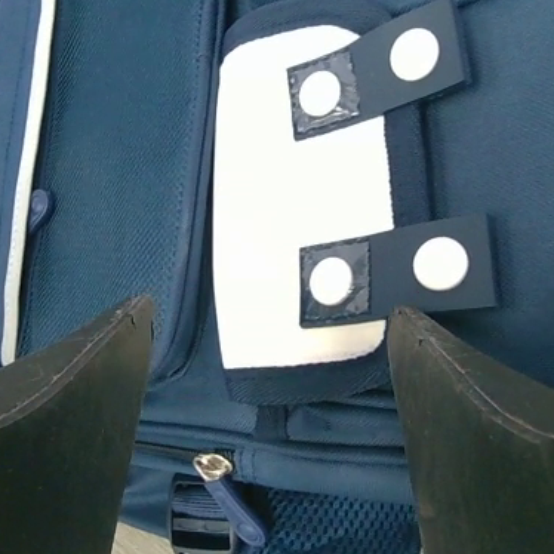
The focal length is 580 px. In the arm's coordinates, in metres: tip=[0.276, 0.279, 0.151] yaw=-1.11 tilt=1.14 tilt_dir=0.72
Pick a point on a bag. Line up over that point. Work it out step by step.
Bag: pixel (462, 105)
Going straight down, the gripper lands at: (315, 318)
Gap right in the picture ≈ 0.047 m
Gap up in the picture ≈ 0.056 m
Picture right, in the arm's axes = (cos(yaw), sin(yaw)) = (cos(-1.11), sin(-1.11)) = (0.445, -0.896)
Picture up, in the arm's axes = (-sin(yaw), cos(yaw)) = (0.896, 0.445)
Move = gap right * picture right + gap up * picture up = 0.047 * (0.445, -0.896) + 0.056 * (0.896, 0.445) = (0.071, -0.017) m
New position = tip + move = (0.276, 0.279) + (0.071, -0.017) = (0.347, 0.262) m
Length of the move = sqrt(0.071^2 + (-0.017)^2) = 0.073 m
Lined up before moving (within 0.02 m)? 0.073 >= 0.02, so no
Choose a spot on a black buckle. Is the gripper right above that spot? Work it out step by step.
Black buckle: pixel (206, 545)
Going straight down, the gripper lands at: (315, 318)
Gap right in the picture ≈ -0.065 m
Gap up in the picture ≈ -0.082 m
Picture right, in the arm's axes = (cos(yaw), sin(yaw)) = (cos(-1.11), sin(-1.11)) = (0.445, -0.896)
Picture up, in the arm's axes = (-sin(yaw), cos(yaw)) = (0.896, 0.445)
Move = gap right * picture right + gap up * picture up = -0.065 * (0.445, -0.896) + (-0.082) * (0.896, 0.445) = (-0.102, 0.022) m
New position = tip + move = (0.276, 0.279) + (-0.102, 0.022) = (0.174, 0.301) m
Length of the move = sqrt((-0.102)^2 + 0.022^2) = 0.104 m
Lined up (within 0.02 m)? 0.104 >= 0.02, so no
